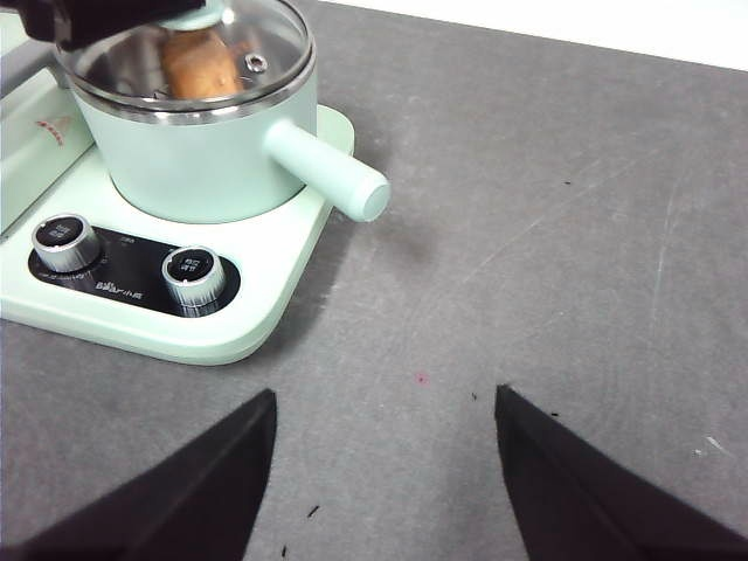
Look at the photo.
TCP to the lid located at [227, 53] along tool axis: 10.8 in
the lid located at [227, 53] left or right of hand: left
